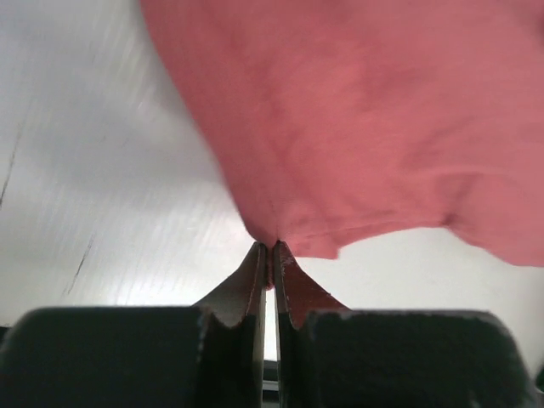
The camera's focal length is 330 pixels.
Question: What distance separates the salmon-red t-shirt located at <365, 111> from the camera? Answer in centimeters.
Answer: 19.2 cm

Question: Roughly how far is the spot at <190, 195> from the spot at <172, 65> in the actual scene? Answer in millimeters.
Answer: 64 mm

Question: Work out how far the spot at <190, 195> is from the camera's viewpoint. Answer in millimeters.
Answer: 177 mm

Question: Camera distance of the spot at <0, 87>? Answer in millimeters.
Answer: 133 mm

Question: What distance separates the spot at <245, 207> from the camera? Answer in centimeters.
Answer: 19.2 cm

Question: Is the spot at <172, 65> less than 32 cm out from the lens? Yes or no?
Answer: yes

